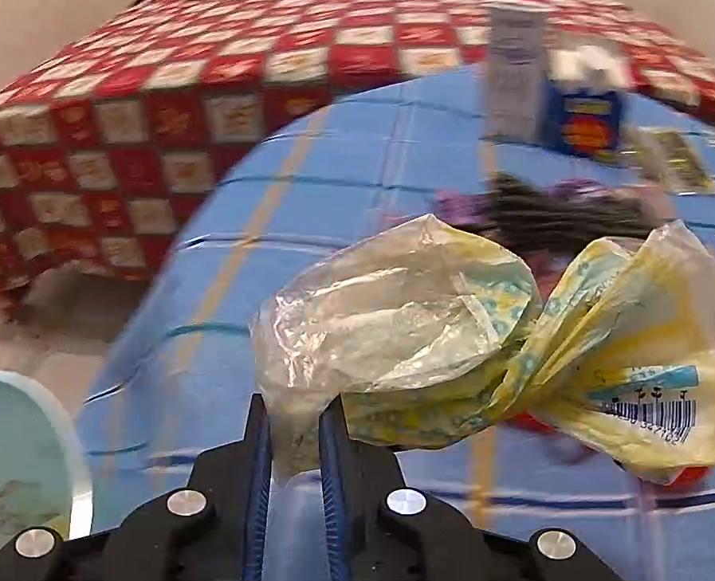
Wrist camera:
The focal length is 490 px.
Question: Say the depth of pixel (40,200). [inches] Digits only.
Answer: 32.3

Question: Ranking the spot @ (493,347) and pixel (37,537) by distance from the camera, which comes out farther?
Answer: spot @ (493,347)

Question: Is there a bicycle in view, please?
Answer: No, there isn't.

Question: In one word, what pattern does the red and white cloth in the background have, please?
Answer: Checkered

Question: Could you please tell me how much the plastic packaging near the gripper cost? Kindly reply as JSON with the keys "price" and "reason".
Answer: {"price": null, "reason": "I can't tell what it cost from the photo."}

